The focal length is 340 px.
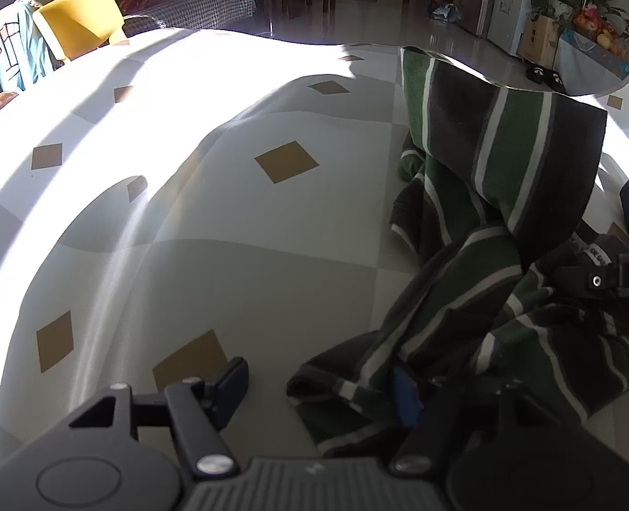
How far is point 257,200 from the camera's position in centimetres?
24.3

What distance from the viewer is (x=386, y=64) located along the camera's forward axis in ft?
1.677

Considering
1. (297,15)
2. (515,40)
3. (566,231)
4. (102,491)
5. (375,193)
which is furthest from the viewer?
(297,15)

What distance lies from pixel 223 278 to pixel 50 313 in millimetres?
185

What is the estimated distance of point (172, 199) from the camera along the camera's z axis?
0.264m

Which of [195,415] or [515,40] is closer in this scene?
[195,415]

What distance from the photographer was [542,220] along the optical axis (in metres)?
0.159

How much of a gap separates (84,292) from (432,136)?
0.979 ft

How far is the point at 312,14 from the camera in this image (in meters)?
2.241

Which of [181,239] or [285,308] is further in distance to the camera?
[181,239]

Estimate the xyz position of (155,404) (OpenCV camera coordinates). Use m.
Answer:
(-0.048, 0.044, 0.086)

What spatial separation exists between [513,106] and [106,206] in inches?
14.42

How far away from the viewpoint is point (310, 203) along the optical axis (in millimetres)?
239

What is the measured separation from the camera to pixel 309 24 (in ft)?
6.876

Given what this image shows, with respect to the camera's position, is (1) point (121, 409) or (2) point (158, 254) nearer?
(1) point (121, 409)

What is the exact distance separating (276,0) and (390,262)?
8.114 ft

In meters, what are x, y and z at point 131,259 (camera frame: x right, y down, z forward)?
(-0.142, 0.000, 0.235)

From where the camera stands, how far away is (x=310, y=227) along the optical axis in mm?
224

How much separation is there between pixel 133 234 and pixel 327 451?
0.757ft

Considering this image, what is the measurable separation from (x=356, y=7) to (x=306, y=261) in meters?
3.516

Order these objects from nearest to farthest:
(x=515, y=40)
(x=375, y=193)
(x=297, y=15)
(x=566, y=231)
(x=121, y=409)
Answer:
(x=121, y=409), (x=566, y=231), (x=375, y=193), (x=515, y=40), (x=297, y=15)

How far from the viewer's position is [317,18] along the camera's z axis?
2236 millimetres

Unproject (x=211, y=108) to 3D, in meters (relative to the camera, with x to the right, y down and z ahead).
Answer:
(-0.142, -0.208, 0.423)
